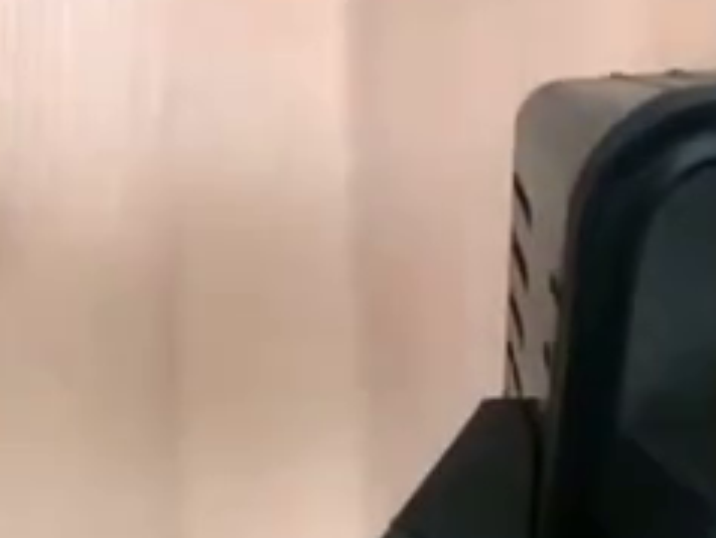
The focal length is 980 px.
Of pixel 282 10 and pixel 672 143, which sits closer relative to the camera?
pixel 672 143

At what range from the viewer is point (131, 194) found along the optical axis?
246 millimetres

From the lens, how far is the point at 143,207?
0.810 feet

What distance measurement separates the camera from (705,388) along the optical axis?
0.431 ft

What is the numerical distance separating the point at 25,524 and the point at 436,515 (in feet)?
0.599

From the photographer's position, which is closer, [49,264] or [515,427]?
[515,427]

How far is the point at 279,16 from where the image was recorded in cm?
26.2

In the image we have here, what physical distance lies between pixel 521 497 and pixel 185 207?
0.596 ft

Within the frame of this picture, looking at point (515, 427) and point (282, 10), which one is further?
point (282, 10)

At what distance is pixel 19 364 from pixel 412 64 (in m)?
0.131

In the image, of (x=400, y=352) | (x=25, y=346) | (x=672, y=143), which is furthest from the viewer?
(x=400, y=352)

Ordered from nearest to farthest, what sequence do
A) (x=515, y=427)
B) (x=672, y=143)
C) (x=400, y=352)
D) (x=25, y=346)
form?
(x=672, y=143) < (x=515, y=427) < (x=25, y=346) < (x=400, y=352)

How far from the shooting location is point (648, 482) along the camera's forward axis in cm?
8.4

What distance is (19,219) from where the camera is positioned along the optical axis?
0.236m

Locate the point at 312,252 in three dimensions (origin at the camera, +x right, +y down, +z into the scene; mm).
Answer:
(-12, -4, 264)

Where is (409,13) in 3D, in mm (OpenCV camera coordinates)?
(15, -71, 277)

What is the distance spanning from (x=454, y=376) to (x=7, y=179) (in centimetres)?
12.9

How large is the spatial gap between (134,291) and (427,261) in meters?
0.082

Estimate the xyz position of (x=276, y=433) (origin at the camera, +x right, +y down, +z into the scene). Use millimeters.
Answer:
(-21, 43, 259)

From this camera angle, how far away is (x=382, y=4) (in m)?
0.274

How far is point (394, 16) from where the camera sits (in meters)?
0.275

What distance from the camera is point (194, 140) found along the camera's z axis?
25.3 centimetres
